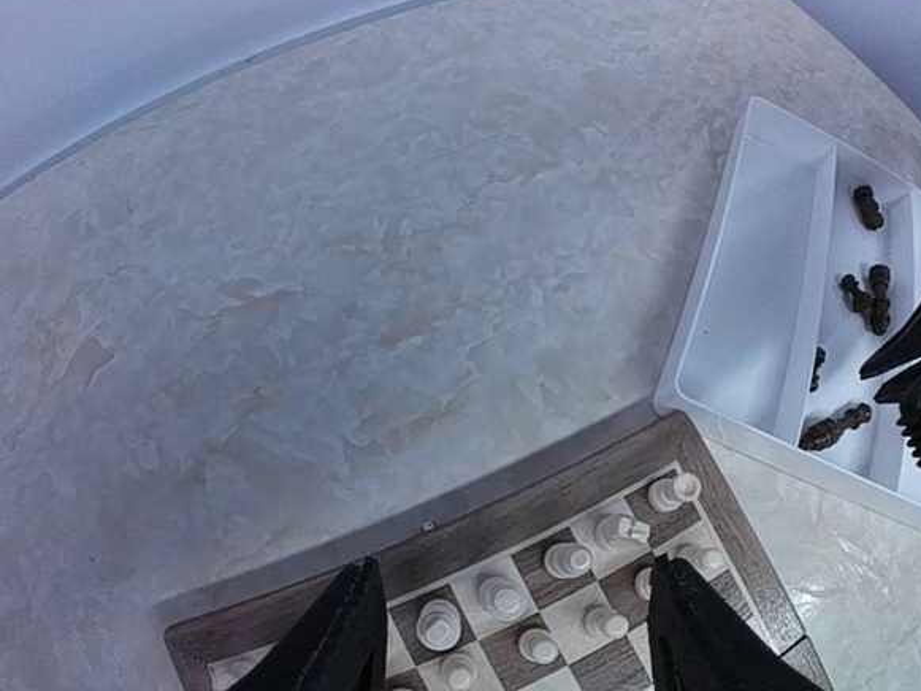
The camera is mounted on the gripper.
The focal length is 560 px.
(1) Robot self-check: advance 500 millimeters in gripper direction; still short of the white tray at (787,232)? Write 1 for yes and 0 for no.
Solution: 0
(2) Along the tool's pointing axis, how far past the tip is the small dark pawn at (872,219)? (Unit: millimetres)
Solution: approx. 310 millimeters
(3) what sideways move puts the gripper in line with the white tray at (787,232)? (Unit: millimetres)
Solution: right: 203 millimeters
(4) Sideways adjustment for the small dark pawn at (872,219)? (Unit: millimetres)
Solution: right: 291 millimeters
